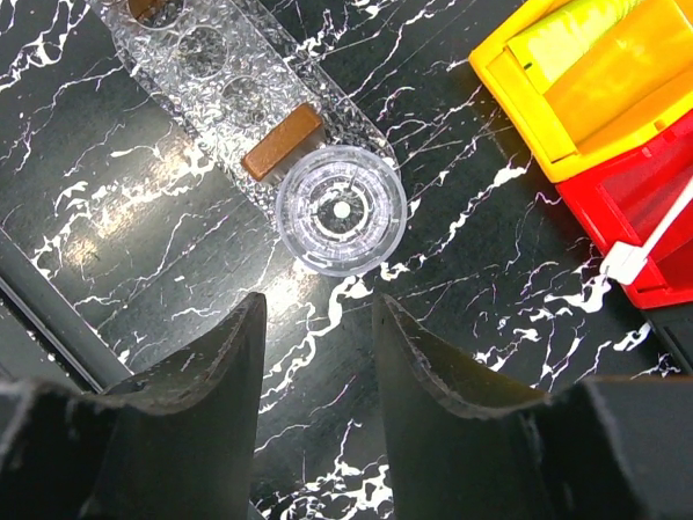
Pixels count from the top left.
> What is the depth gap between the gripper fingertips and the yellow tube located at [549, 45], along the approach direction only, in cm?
23.8cm.
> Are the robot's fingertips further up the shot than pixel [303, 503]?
Yes.
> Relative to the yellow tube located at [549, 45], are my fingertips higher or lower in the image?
Lower.
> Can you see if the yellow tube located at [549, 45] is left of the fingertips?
No
